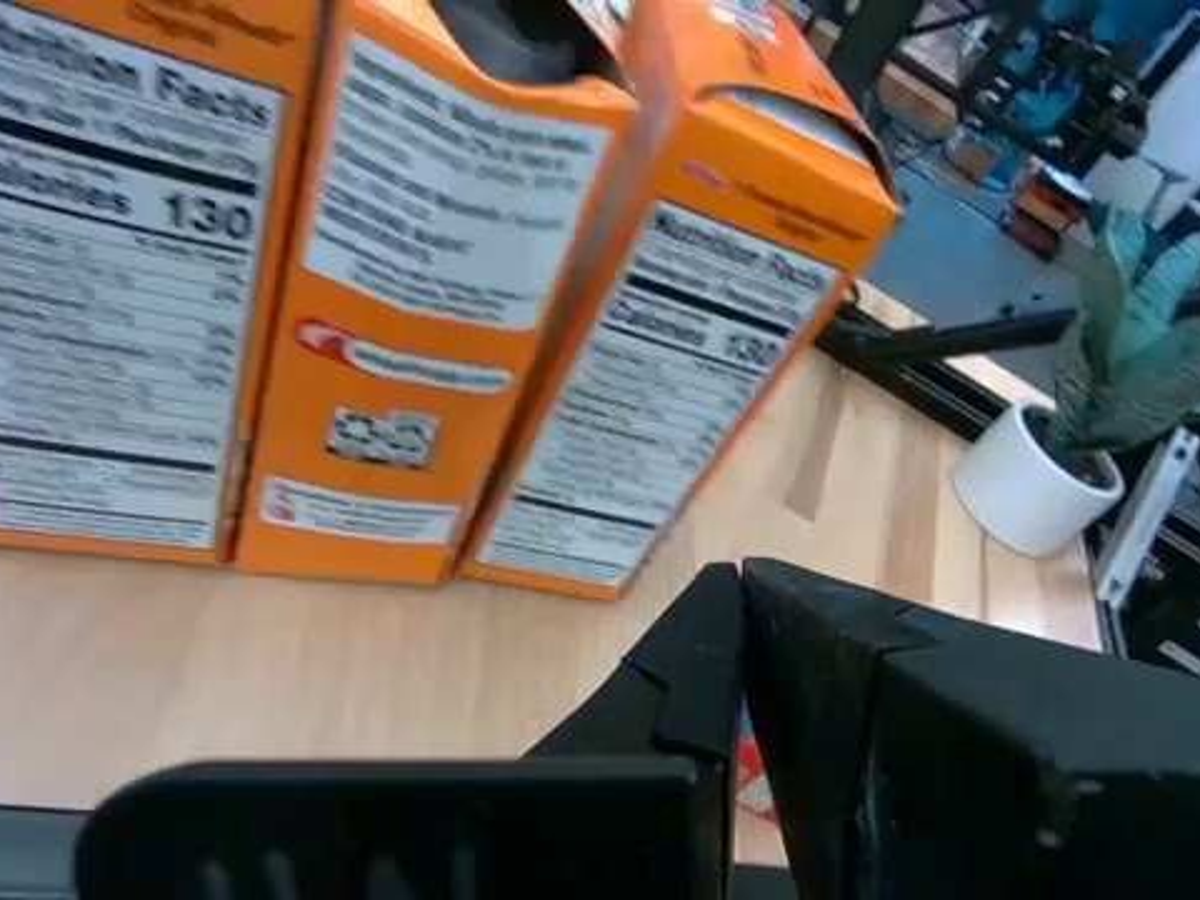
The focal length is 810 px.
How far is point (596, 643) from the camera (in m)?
0.191
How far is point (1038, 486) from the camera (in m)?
0.568
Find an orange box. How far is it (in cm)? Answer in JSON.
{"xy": [473, 111], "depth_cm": 9.6}
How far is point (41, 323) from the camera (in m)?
0.112
